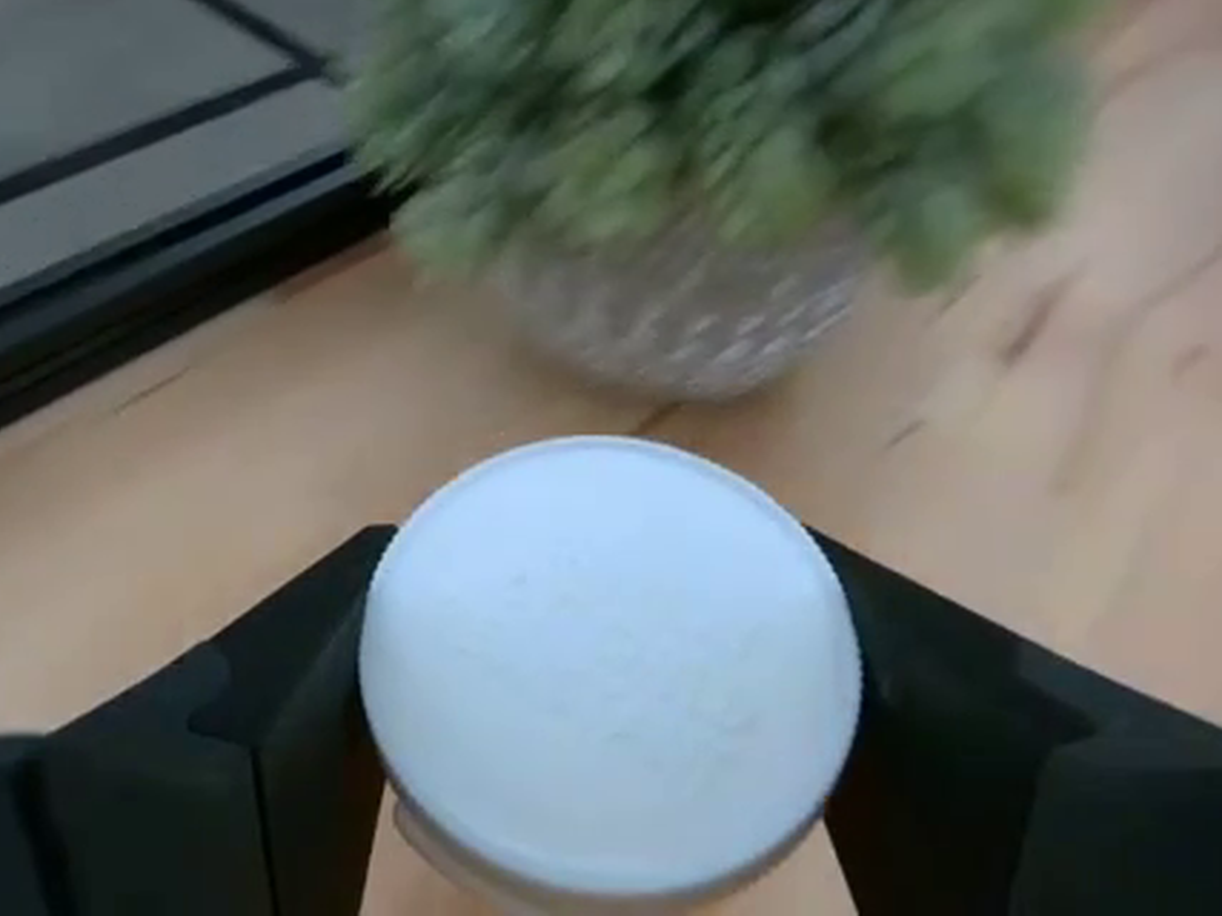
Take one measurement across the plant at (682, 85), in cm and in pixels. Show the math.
Real span ≈ 13.6 cm
Endpoints: (353, 85), (1086, 85)
Span in pixels = 1086 - 353 = 733 px
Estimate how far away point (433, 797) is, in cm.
8.1
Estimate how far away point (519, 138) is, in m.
0.17
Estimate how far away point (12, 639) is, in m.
0.18
